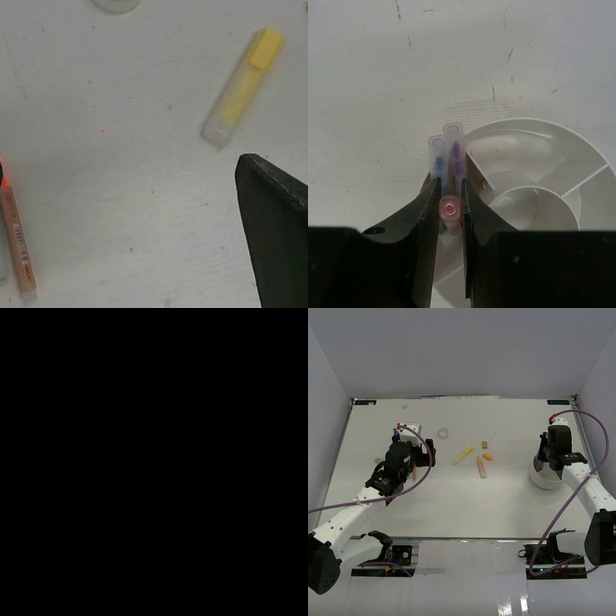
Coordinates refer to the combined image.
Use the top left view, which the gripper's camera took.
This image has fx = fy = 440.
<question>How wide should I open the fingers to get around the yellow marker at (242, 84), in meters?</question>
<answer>About 0.025 meters</answer>
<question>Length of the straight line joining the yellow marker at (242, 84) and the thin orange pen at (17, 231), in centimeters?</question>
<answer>About 21.2 centimeters</answer>
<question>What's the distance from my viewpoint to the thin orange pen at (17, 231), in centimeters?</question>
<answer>About 31.0 centimeters</answer>
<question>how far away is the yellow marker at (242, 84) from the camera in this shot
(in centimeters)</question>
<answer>About 36.1 centimeters</answer>
